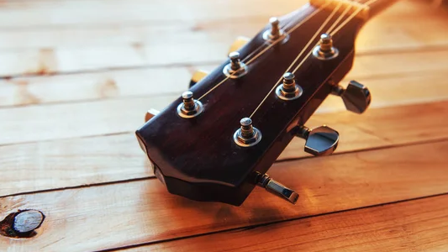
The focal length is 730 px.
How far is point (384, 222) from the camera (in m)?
0.475
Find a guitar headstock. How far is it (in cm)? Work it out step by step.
Position in the image: (255, 108)
Edge pixels: (163, 182), (363, 21)
Apparent span = √((363 - 163)² + (182 - 21)²) = 257 px
Physical span ≈ 15.8 cm
Depth = focal length · physical span / apparent span = 730 · 15.8 / 257 = 44.9 cm
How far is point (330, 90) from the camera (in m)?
0.481
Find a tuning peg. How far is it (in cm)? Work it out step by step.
Position in the image: (277, 188)
Edge pixels: (258, 177), (297, 200)
Apparent span = √((297 - 258)² + (200 - 177)²) = 45 px
Physical span ≈ 2.6 cm
Depth = focal length · physical span / apparent span = 730 · 2.6 / 45 = 42.2 cm
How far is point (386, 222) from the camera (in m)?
0.475
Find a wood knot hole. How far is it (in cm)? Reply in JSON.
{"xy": [20, 223], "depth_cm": 46.0}
